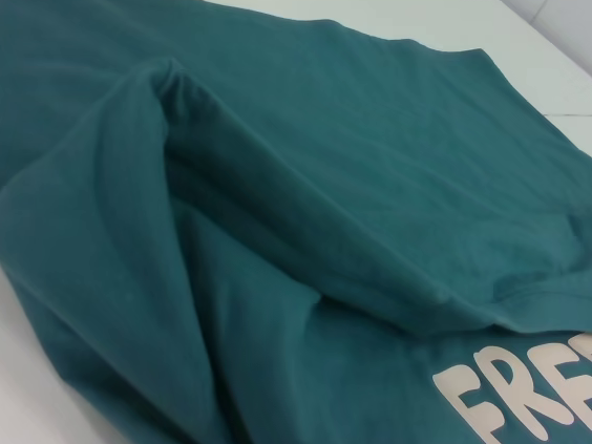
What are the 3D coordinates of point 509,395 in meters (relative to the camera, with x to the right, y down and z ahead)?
(0.102, 0.083, 0.311)

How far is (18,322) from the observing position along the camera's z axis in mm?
230

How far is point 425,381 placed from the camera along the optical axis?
0.29 meters

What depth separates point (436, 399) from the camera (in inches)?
11.28

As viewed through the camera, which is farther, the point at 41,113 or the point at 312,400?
the point at 41,113

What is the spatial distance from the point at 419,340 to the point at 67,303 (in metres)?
0.17

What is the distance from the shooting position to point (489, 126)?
0.53 meters

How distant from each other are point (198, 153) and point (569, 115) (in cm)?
52.8

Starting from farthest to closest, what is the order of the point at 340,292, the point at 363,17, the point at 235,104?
the point at 363,17 → the point at 235,104 → the point at 340,292

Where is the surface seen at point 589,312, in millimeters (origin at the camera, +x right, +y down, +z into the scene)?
(177, 55, 393)

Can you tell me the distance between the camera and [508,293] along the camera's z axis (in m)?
0.37

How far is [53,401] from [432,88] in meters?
0.42

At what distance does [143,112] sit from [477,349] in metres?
0.20

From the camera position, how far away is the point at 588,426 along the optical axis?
0.32 metres

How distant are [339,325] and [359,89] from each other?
0.24m

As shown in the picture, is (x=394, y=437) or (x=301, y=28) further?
(x=301, y=28)

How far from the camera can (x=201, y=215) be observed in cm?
27.2

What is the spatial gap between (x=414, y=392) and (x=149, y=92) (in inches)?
6.67

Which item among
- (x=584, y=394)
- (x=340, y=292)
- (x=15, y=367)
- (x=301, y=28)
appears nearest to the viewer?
(x=15, y=367)

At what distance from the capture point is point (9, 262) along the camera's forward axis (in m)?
0.22

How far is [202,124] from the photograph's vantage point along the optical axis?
26.2 centimetres

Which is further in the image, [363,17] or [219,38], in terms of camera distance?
[363,17]

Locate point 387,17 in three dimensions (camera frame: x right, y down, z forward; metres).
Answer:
(0.093, -0.207, 0.653)
